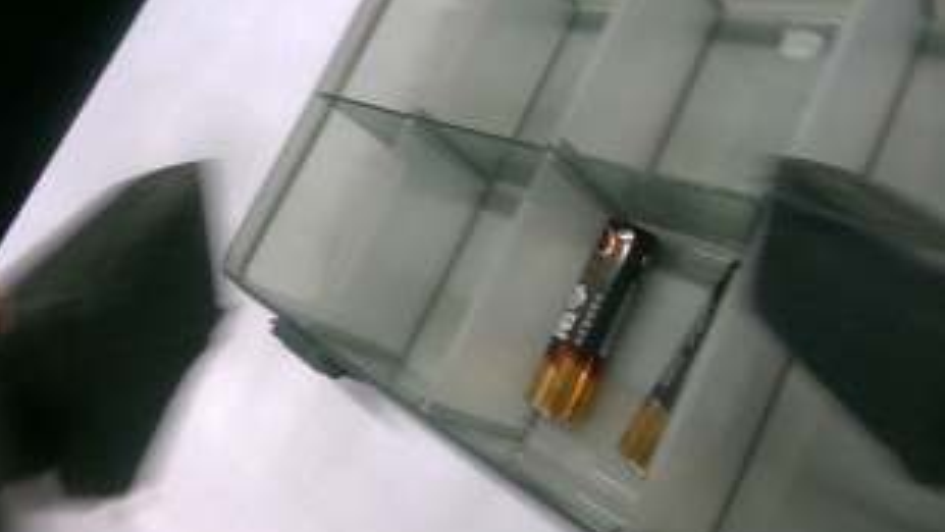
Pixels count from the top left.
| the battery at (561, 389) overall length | 1.9 in. |
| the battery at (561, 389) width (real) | 0.5 in. |
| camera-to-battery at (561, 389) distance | 5.9 in. |
